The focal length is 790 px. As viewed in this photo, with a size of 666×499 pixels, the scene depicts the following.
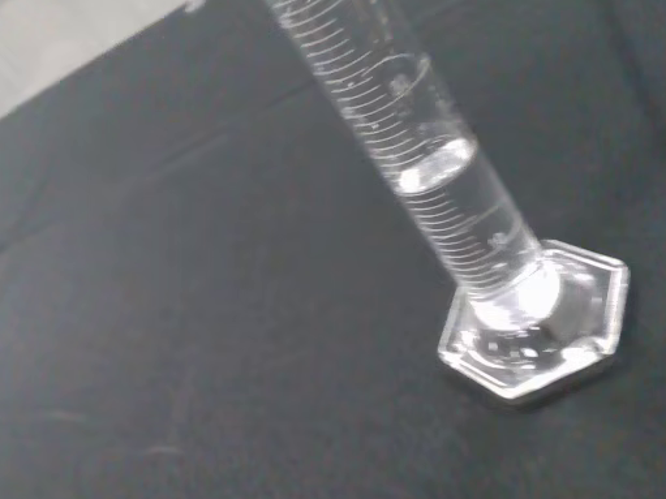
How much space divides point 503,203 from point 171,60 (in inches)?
21.03

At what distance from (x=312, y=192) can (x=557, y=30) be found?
0.14 meters

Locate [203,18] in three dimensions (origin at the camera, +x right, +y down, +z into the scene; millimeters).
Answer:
(-119, -213, 741)

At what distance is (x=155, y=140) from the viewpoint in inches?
23.14

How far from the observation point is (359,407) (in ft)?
0.92

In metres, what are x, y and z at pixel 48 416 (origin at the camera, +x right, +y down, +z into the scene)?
(-0.141, 0.083, 0.392)

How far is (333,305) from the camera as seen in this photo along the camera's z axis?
12.94 inches

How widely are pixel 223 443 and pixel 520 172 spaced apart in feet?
0.52

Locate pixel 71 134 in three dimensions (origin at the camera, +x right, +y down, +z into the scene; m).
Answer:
(-0.235, -0.103, 0.716)

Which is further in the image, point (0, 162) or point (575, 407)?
point (0, 162)

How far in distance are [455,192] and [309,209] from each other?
181 mm

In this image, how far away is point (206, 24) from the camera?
0.73m

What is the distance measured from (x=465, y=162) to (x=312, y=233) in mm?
166

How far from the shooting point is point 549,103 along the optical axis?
1.139 feet

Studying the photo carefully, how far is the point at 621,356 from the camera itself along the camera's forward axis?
0.776ft

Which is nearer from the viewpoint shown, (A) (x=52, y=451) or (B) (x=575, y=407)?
(B) (x=575, y=407)

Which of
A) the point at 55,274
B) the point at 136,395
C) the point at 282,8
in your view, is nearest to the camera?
the point at 282,8

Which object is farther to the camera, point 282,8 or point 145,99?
point 145,99

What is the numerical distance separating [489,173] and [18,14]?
72.25 inches

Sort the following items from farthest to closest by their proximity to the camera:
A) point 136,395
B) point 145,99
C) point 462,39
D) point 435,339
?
point 145,99 > point 462,39 > point 136,395 > point 435,339

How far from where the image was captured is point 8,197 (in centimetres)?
69.0

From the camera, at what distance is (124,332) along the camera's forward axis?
0.41 metres

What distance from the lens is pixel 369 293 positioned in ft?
1.05
